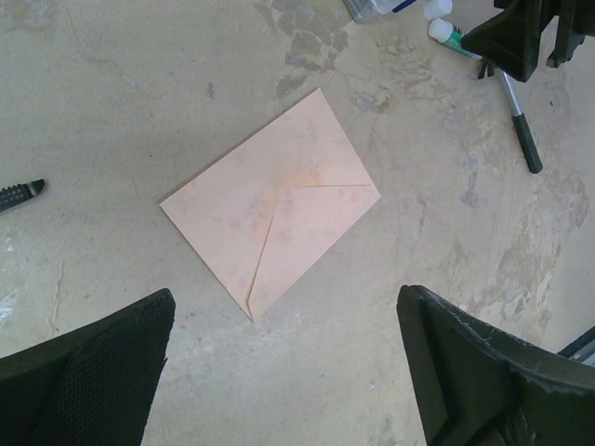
The z-distance from the camera to the spot at (591,360) is 59.0 cm.
Measured from the camera, the closer of the spot at (462,96) and the spot at (368,277) is the spot at (368,277).
The spot at (365,427) is at a depth of 36.7 cm.
